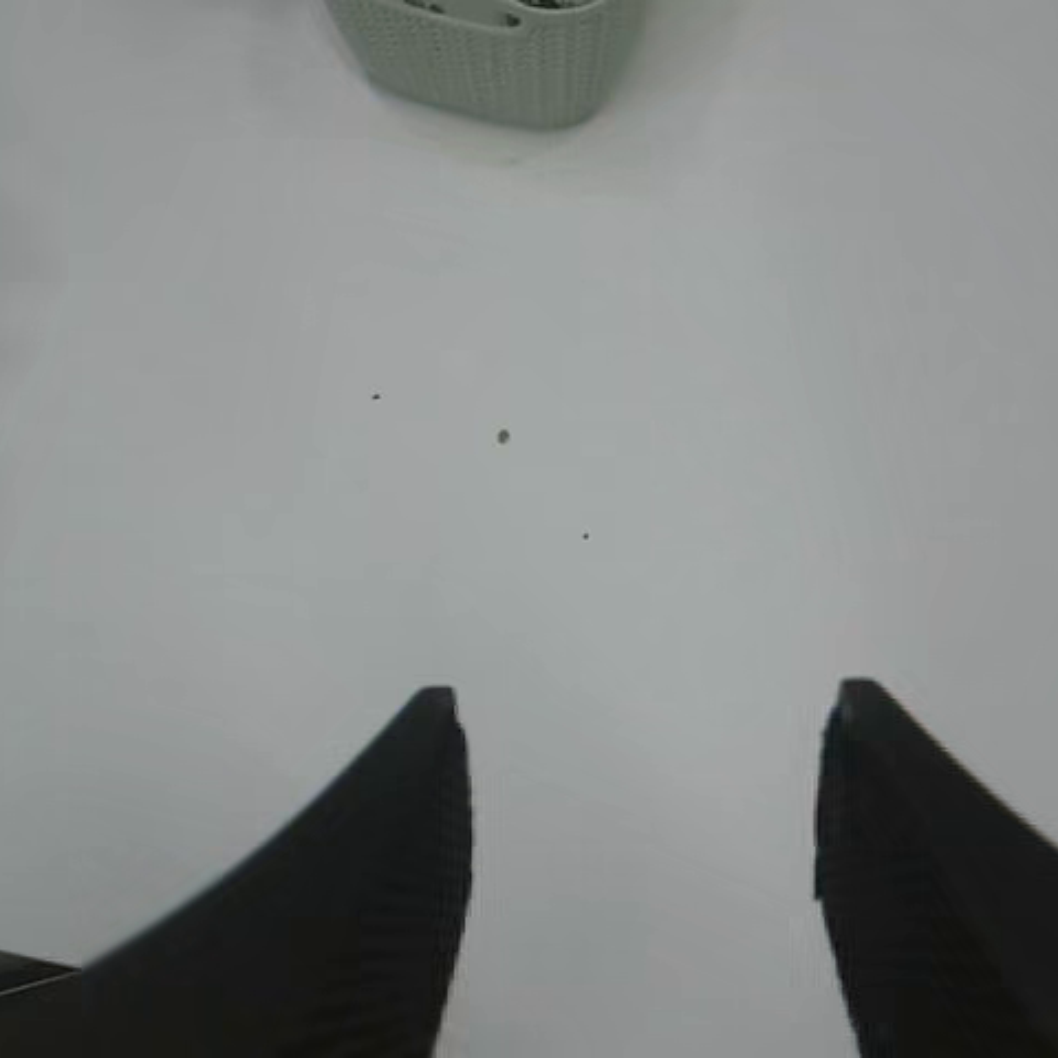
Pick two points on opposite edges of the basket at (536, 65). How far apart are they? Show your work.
Actual size ≈ 12.4 cm
Edge pixels: (360, 63), (622, 63)
Apparent size = 622 - 360 = 262 px
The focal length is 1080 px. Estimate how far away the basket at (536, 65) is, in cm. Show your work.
Depth = focal length * actual size / apparent size = 1080 * 12.4 / 262 = 51.1 cm
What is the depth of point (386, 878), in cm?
8.4
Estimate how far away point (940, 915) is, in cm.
7.9
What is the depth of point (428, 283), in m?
0.50
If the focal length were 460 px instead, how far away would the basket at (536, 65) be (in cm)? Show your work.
Depth = focal length * actual size / apparent size = 460 * 12.4 / 262 = 21.8 cm
